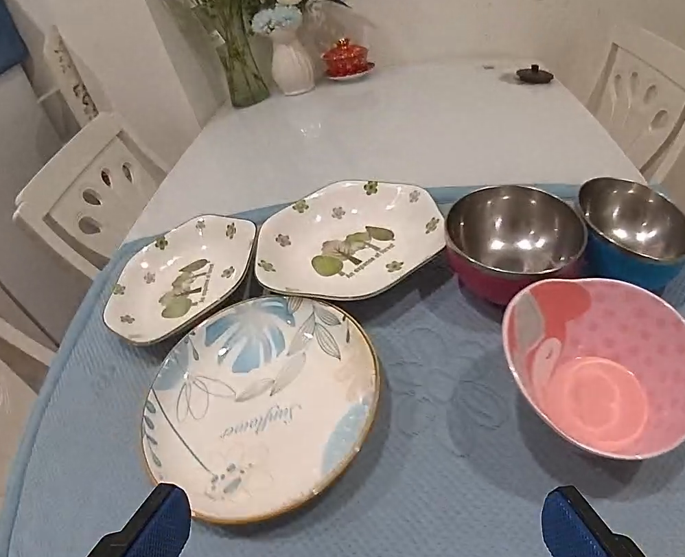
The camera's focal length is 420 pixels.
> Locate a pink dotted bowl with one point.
<606, 376>
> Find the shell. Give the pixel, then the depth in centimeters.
I can't see the shell here.
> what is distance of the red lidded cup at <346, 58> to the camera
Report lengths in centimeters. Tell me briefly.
Looks like 84.0 centimetres.
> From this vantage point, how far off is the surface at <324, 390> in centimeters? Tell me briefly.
Around 31.4 centimetres.
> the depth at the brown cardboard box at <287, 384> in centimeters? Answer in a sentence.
I don't see a brown cardboard box.
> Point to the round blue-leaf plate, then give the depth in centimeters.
<262, 407>, 31.4 centimetres
